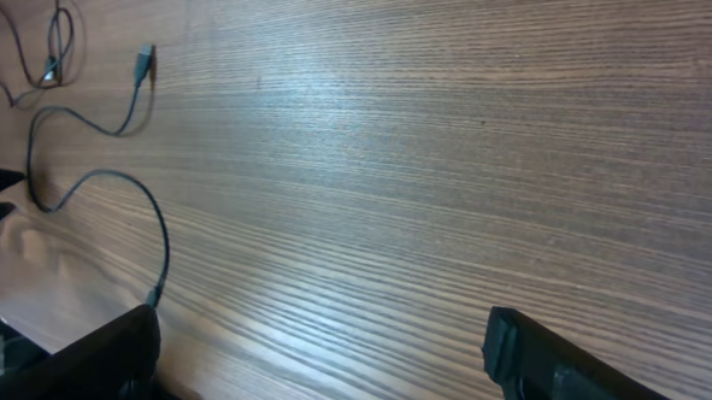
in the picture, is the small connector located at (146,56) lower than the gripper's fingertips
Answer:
No
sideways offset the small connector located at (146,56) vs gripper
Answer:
8.1 inches left
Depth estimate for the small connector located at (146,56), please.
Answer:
About 17.1 inches
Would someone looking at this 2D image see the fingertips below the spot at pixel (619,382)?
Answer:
No
